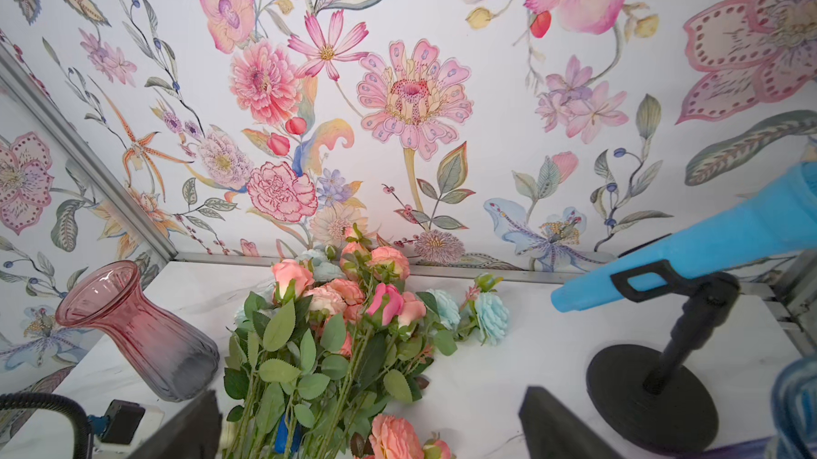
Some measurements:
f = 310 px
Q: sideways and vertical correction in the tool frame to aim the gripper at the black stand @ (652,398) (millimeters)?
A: right: 313 and down: 211
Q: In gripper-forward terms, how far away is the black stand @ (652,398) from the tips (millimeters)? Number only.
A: 169
